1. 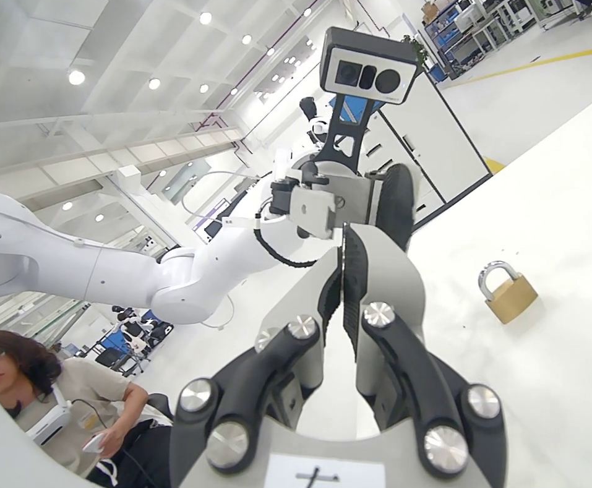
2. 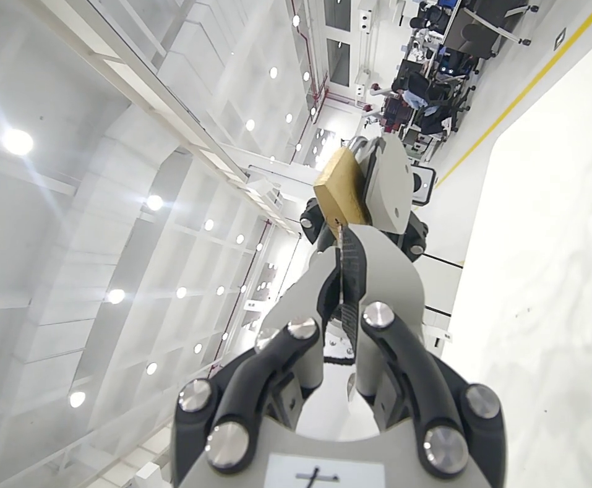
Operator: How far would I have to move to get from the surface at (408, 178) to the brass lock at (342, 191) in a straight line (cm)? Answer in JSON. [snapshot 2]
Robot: {"value_cm": 6}
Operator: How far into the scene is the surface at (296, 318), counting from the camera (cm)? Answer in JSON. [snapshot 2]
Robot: {"value_cm": 9}
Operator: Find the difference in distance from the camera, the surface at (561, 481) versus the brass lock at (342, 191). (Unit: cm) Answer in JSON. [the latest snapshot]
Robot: {"value_cm": 6}
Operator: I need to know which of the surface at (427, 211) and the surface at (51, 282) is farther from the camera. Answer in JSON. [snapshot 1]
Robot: {"value": "surface at (427, 211)"}
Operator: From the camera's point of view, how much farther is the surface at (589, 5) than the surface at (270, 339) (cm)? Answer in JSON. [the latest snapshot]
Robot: {"value_cm": 133}
